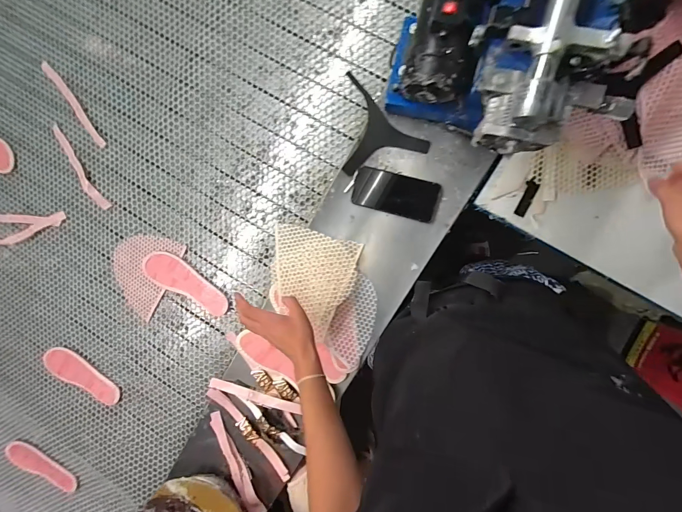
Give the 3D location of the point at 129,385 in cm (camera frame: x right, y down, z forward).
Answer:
(-53.1, 32.5, 80.4)

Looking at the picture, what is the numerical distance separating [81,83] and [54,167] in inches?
8.47

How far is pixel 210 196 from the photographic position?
2.412ft

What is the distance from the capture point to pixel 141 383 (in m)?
0.799

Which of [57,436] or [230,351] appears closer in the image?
[230,351]

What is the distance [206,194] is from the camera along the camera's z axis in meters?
0.737

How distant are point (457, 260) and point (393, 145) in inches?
31.77

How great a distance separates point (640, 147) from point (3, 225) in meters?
1.406

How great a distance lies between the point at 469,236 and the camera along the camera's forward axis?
1286 mm

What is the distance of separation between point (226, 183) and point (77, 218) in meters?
0.398

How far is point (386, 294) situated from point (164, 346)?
22.09 inches

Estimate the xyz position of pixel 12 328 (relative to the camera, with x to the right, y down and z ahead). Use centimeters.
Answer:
(-90.2, 19.9, 88.2)

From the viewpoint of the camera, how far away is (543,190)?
59.2 cm

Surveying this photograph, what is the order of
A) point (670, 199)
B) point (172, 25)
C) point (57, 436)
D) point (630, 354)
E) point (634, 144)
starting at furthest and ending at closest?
point (630, 354), point (57, 436), point (172, 25), point (634, 144), point (670, 199)

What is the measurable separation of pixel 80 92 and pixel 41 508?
3.724ft

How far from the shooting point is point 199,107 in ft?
2.352

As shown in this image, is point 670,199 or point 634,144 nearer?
point 670,199

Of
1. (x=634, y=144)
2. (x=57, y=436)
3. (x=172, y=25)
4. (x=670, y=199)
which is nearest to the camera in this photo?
(x=670, y=199)

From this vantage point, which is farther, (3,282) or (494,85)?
(3,282)

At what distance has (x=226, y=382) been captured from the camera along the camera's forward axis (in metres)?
0.733

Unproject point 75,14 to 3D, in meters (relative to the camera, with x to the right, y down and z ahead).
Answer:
(-0.611, -0.555, 0.739)

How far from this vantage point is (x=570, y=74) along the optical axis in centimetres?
38.3

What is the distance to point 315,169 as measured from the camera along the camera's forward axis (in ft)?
2.247
